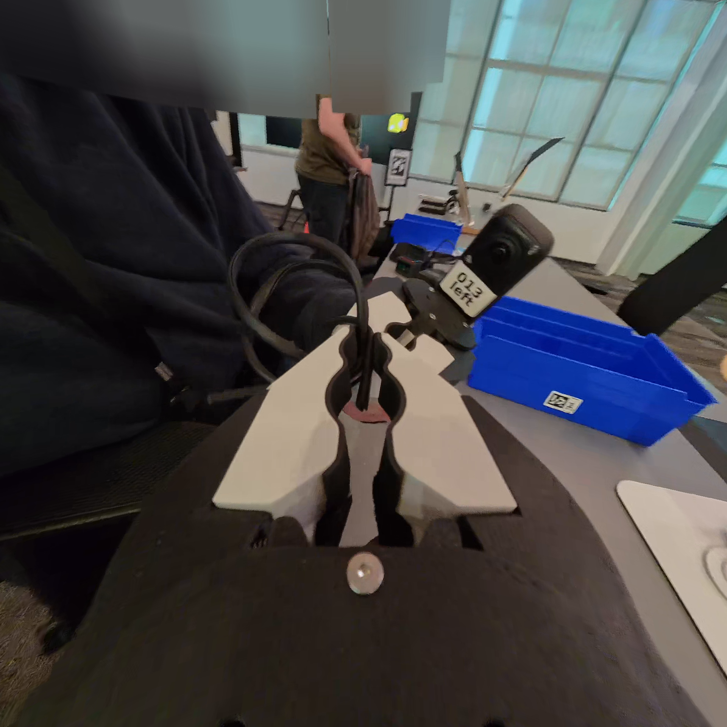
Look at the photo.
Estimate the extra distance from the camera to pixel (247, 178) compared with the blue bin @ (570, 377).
4.30 m
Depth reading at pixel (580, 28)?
3.52 m
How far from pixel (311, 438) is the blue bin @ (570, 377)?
0.46 m
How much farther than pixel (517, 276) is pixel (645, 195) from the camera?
3.78 m
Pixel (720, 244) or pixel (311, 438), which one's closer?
pixel (311, 438)
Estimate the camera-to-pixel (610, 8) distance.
3.40 m
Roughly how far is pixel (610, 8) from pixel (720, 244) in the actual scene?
4.53 m
